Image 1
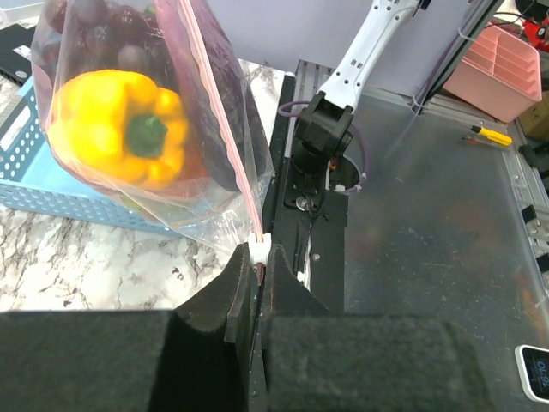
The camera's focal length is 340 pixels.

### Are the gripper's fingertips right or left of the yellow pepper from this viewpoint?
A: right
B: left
A

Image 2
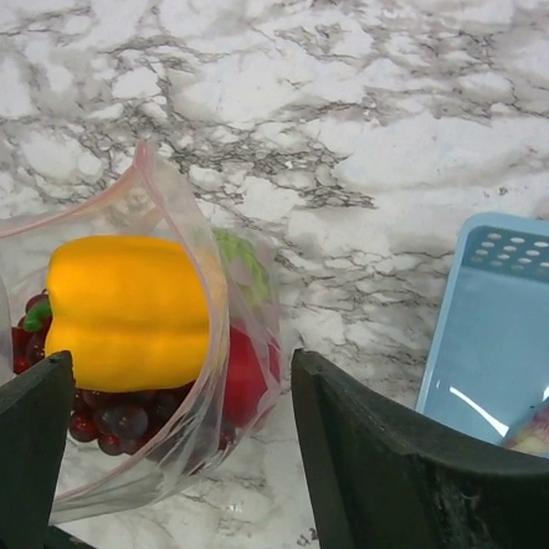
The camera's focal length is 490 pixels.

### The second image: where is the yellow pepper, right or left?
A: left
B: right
A

